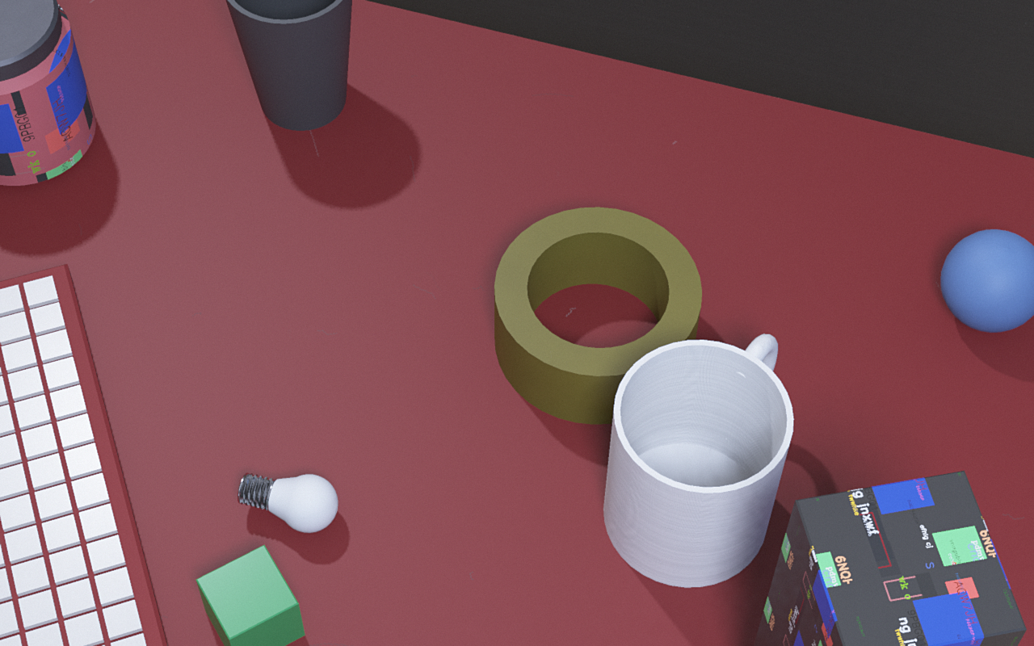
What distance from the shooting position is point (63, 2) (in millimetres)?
1141

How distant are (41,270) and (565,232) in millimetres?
294

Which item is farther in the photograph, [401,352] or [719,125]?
[719,125]

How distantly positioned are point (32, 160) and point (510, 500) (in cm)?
34.5

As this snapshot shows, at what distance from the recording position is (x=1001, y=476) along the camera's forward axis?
0.95 m

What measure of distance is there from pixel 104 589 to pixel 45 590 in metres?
0.03

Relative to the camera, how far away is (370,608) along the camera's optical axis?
905mm

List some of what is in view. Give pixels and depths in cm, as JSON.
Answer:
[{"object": "mug", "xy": [699, 442], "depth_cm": 95.4}, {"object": "bulb", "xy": [292, 499], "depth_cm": 90.9}]

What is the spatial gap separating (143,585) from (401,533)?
5.23 inches

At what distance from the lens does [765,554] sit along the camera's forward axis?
92.5 cm

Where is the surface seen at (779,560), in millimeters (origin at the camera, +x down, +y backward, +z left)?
(99, -748, -109)

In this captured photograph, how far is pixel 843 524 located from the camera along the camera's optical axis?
27.59 inches

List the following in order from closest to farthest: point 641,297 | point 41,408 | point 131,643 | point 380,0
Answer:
1. point 131,643
2. point 41,408
3. point 641,297
4. point 380,0

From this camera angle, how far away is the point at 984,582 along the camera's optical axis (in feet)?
2.25

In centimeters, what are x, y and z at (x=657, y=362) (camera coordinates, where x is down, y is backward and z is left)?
(1.9, -88.2, -6.9)

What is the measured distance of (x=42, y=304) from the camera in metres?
0.99

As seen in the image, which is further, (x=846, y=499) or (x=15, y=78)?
(x=15, y=78)

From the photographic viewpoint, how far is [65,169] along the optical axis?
1055mm
